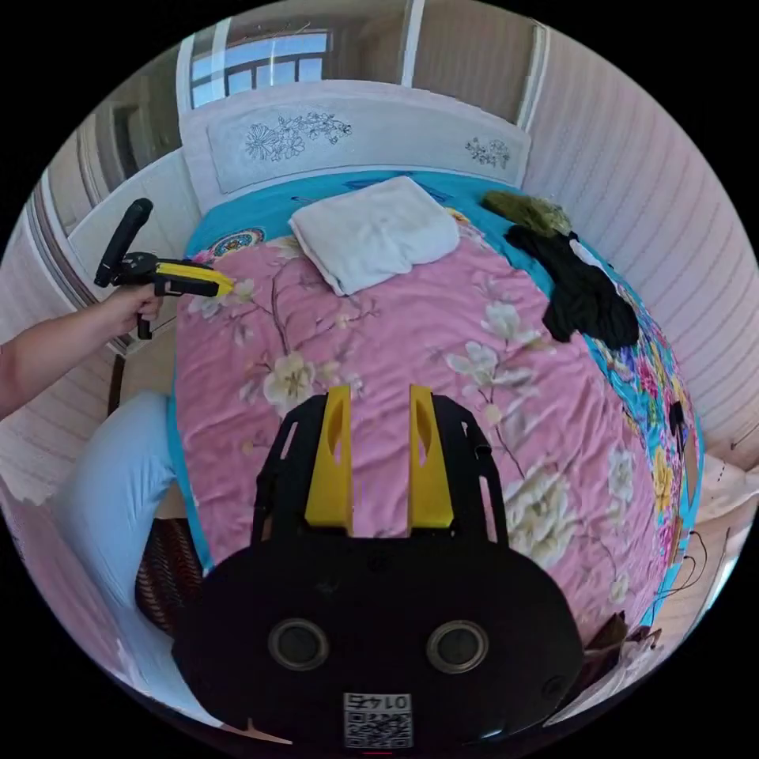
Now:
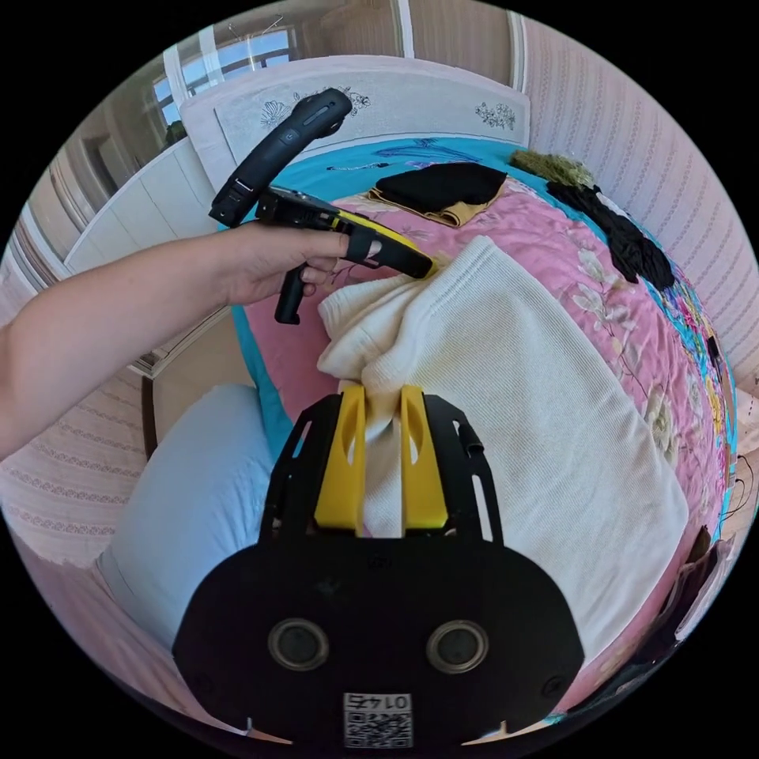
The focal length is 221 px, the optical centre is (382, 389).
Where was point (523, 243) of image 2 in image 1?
[415, 296]
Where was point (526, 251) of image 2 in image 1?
[412, 304]
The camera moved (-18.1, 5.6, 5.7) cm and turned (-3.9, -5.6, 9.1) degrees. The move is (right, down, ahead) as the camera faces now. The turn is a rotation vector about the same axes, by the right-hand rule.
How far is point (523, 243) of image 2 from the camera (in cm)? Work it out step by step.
Match in image 1: (415, 296)
Lens distortion: too large to triangulate
Estimated depth ≈ 28.9 cm
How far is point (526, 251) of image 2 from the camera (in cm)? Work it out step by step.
Match in image 1: (412, 304)
Lens distortion: too large to triangulate
Estimated depth ≈ 28.2 cm
